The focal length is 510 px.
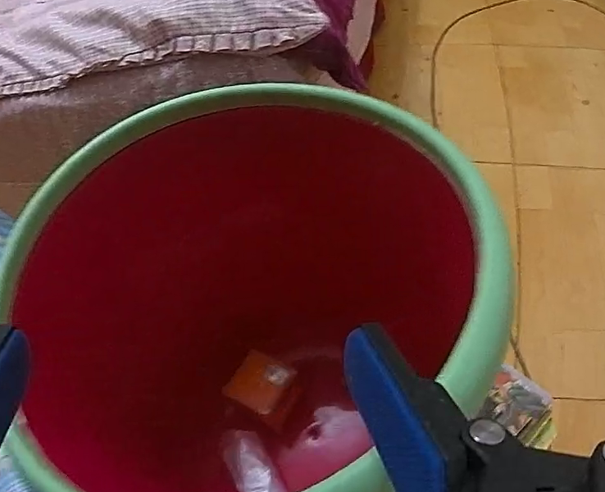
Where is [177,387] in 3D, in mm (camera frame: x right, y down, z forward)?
(-91, 109, 365)

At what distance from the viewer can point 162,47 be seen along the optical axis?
1.948ft

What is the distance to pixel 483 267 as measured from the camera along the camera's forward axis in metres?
0.17

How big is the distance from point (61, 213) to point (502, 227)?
0.23 m

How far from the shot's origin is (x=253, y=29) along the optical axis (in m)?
0.56

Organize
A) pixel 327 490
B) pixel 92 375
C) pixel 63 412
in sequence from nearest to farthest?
pixel 327 490
pixel 63 412
pixel 92 375

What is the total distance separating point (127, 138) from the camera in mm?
275

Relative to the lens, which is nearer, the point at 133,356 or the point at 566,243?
the point at 133,356

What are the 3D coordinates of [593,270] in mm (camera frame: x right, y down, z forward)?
(529, 54, 799)

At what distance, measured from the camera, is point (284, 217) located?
0.33m

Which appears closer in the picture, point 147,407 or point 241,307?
point 147,407

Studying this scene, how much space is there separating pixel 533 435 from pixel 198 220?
1.034 ft

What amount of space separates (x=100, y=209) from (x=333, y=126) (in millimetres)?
143

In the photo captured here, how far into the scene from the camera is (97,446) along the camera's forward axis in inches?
9.42

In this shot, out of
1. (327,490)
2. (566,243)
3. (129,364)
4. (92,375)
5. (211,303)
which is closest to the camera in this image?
(327,490)

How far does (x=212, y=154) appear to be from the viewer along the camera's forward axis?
11.70 inches

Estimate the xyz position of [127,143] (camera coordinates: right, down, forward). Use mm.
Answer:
(-101, -60, 276)

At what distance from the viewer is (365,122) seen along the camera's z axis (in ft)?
0.84

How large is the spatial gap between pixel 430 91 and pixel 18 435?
3.963 feet

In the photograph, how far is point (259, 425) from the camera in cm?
38.0

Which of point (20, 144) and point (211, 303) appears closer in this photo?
point (211, 303)

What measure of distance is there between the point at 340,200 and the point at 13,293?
192 millimetres

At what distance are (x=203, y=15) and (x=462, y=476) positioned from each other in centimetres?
60.6
